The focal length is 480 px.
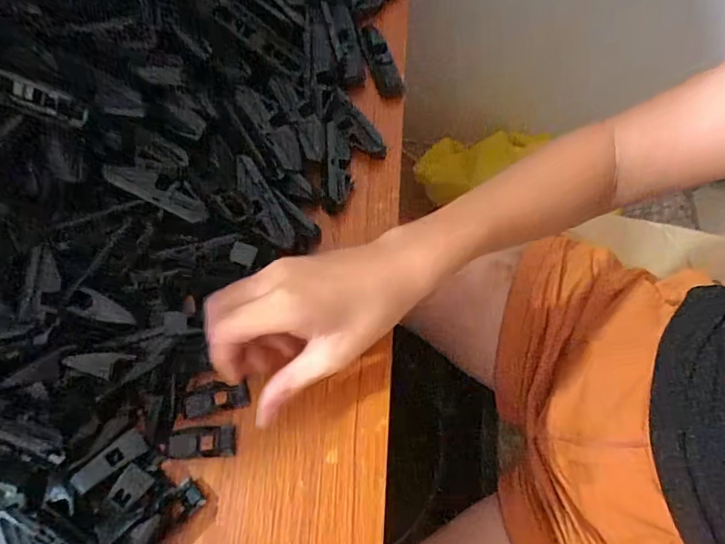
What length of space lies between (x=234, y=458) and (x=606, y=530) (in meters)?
0.308

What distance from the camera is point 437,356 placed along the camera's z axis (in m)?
0.584

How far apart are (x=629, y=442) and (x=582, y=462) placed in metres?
0.045

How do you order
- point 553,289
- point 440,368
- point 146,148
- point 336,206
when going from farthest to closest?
1. point 440,368
2. point 553,289
3. point 336,206
4. point 146,148

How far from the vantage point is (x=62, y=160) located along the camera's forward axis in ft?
0.994

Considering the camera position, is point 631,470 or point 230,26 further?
point 631,470

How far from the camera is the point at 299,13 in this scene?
37.4 centimetres

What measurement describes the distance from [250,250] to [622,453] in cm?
34.1

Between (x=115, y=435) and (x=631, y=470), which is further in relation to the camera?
(x=631, y=470)

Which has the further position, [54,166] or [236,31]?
[236,31]

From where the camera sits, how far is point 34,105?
0.980 feet

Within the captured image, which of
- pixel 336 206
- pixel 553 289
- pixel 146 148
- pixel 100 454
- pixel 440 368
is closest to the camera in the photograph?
pixel 100 454

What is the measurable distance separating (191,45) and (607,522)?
1.591ft

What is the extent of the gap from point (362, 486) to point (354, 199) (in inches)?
7.81

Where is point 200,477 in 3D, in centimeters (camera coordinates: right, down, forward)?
(-9.8, 12.4, 29.2)

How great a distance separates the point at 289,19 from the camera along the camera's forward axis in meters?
0.365

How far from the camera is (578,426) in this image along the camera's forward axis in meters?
0.439

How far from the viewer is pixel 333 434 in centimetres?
30.7

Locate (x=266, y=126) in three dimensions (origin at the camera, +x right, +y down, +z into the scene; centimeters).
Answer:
(-6.9, -10.6, 35.0)

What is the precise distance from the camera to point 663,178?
0.319 metres

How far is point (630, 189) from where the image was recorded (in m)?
0.333

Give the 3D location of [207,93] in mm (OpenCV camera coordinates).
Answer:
(-109, -126, 340)

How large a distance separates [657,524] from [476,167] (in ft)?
2.266
